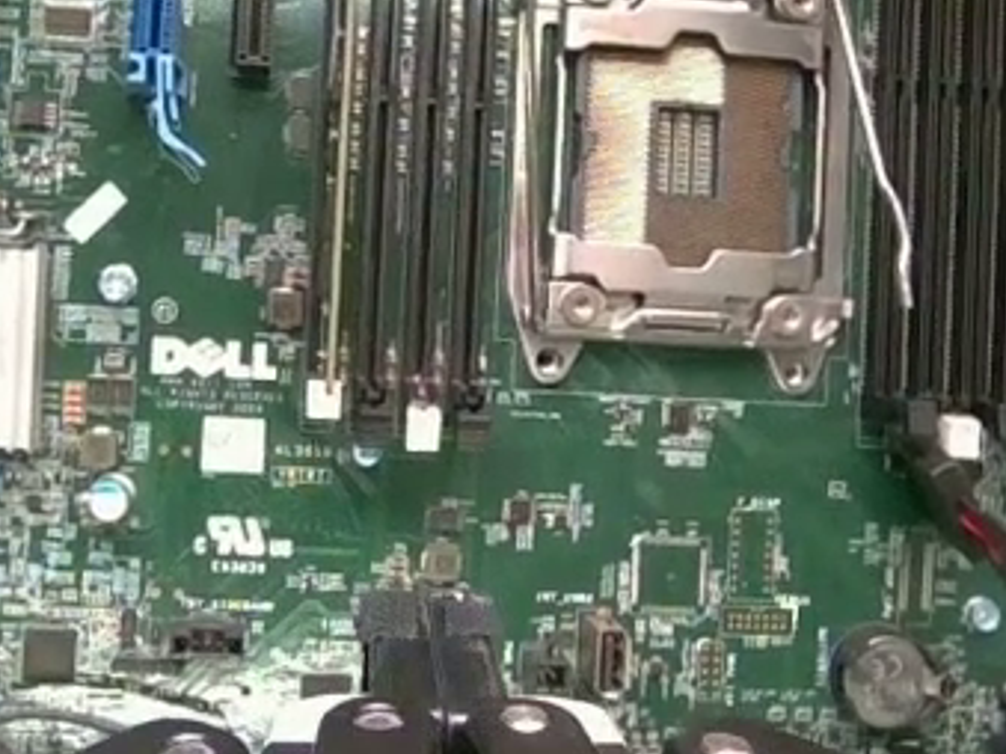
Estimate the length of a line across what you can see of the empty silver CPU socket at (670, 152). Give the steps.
Physical size ~ 7.6 cm
Edges: (511, 148), (846, 157)
Apparent size = sqrt((846 - 511)**2 + (157 - 148)**2) = 335 px
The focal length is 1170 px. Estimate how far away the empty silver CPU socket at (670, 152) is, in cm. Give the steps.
Distance = focal length * physical size / apparent size = 1170 * 7.6 / 335 = 26.5 cm
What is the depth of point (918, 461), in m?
0.245
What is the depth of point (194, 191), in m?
0.248
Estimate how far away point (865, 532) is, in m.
0.260
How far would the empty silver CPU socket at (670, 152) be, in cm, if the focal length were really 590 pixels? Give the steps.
Distance = focal length * physical size / apparent size = 590 * 7.6 / 335 = 13.4 cm
